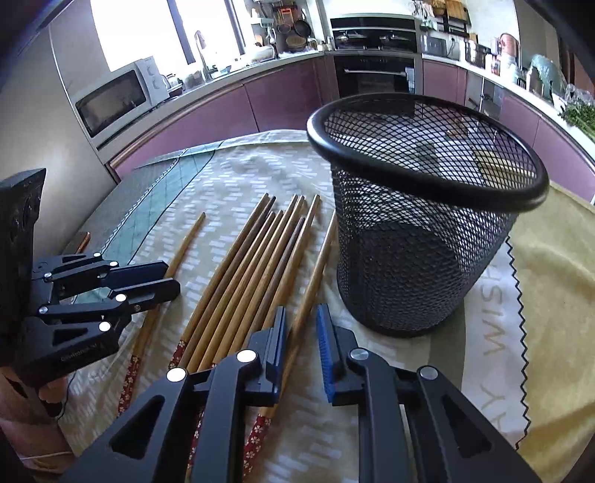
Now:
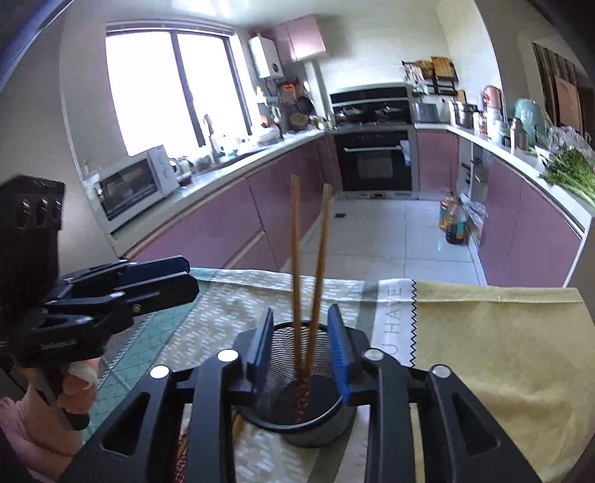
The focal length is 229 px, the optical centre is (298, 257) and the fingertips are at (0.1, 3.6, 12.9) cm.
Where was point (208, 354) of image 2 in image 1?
[215, 222]
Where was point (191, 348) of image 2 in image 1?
[190, 219]
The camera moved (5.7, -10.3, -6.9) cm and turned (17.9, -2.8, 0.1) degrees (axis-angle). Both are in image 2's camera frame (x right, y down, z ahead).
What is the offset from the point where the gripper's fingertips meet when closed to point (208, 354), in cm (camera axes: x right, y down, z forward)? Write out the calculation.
Match in image 1: (215, 222)
Lens distortion: too large to triangulate
Depth ≈ 27.5 cm
Right of the camera ≈ -12.4 cm
Down from the camera ≈ 13.3 cm
From the fingertips = (right, down, depth) - fingertips = (-12.4, 13.3, 27.5) - (0.1, 3.6, 12.9) = (-12.5, 9.7, 14.6) cm
Between the fingers? no
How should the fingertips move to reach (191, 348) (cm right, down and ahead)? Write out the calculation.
Match in image 1: (190, 219)
Lens distortion: too large to triangulate
Depth ≈ 28.7 cm
Right of the camera ≈ -15.6 cm
Down from the camera ≈ 13.3 cm
From the fingertips = (right, down, depth) - fingertips = (-15.6, 13.3, 28.7) - (0.1, 3.6, 12.9) = (-15.7, 9.7, 15.8) cm
Between the fingers? no
